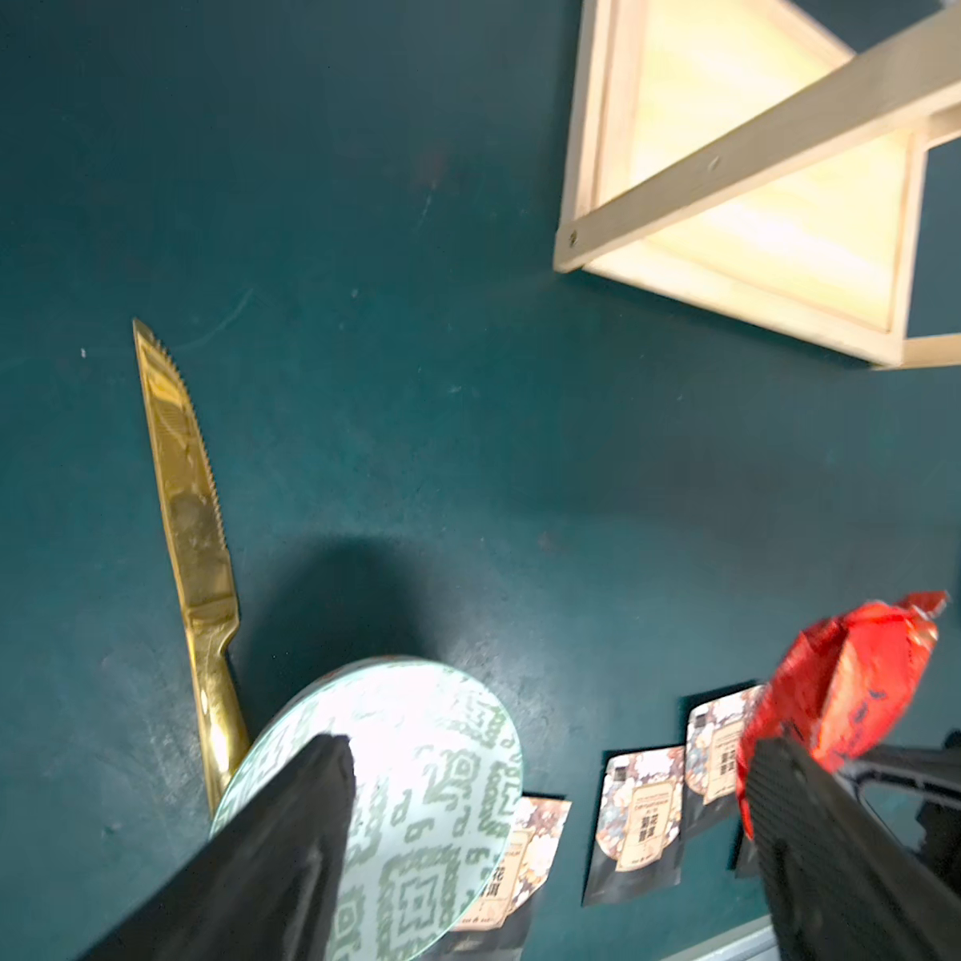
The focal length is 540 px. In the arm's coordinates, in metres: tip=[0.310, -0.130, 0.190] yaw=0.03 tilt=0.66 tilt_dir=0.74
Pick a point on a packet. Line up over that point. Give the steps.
Packet: pixel (850, 681)
Spot straight below the gripper: (360, 561)
Gap right in the image: about 0.122 m
Gap up in the image: about -0.021 m
Image right, in the arm's axes = (cos(yaw), sin(yaw)) = (cos(0.03), sin(0.03)) = (1.000, 0.030)
Image up, in the arm's axes = (-sin(yaw), cos(yaw)) = (-0.030, 1.000)
Move = gap right * image right + gap up * image up = 0.122 * (1.000, 0.030) + (-0.021) * (-0.030, 1.000) = (0.123, -0.017) m
Target = tip + move = (0.310, -0.130) + (0.123, -0.017) = (0.433, -0.147) m
Length of the move = sqrt(0.123^2 + (-0.017)^2) = 0.124 m
Lined up to begin with (within 0.02 m)? 0.124 >= 0.02, so no
